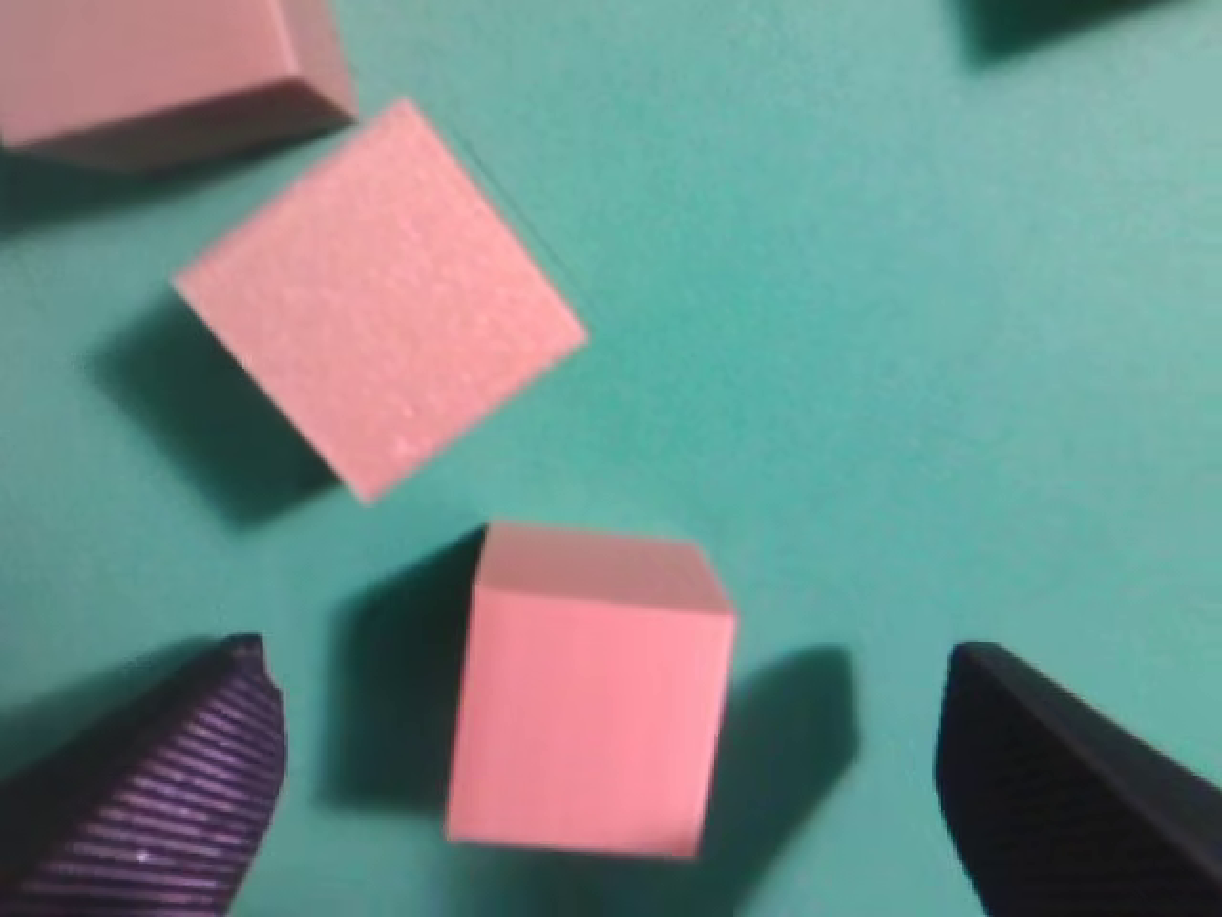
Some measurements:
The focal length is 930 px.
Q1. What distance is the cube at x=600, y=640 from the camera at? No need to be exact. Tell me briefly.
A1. It's roughly 104 mm from the lens.

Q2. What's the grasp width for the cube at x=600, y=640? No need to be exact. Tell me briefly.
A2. 29 mm wide.

